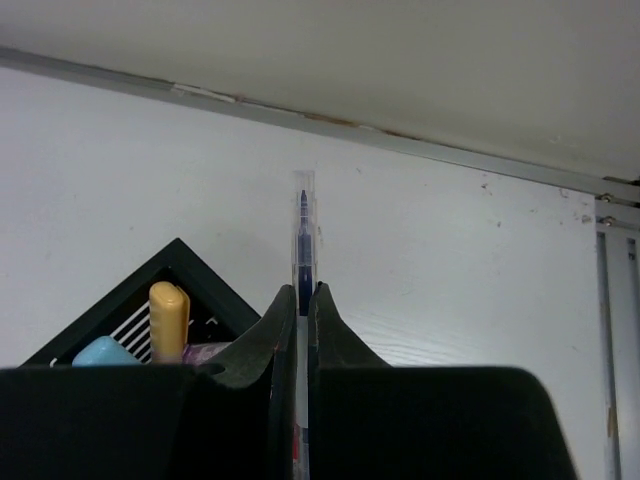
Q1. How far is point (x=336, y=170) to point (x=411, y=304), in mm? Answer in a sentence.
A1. Taking depth into account, point (x=336, y=170) and point (x=411, y=304) are 158 mm apart.

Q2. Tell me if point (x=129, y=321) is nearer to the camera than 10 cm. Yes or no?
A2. no

